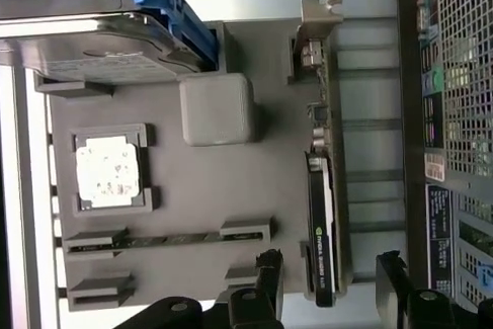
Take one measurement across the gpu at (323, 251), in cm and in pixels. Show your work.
True size ~ 9.0 cm
Endpoints: (318, 153), (326, 306)
Size in pixels = sqrt((326 - 318)**2 + (306 - 153)**2) = 153 px
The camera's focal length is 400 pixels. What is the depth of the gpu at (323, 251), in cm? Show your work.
Distance from the camera = focal length * true size / size in pixels = 400 * 9.0 / 153 = 23.5 cm
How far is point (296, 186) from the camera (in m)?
0.30
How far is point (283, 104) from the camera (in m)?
0.30
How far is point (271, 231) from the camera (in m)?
0.30
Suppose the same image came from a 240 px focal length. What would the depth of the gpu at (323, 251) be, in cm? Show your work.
Distance from the camera = focal length * true size / size in pixels = 240 * 9.0 / 153 = 14.1 cm
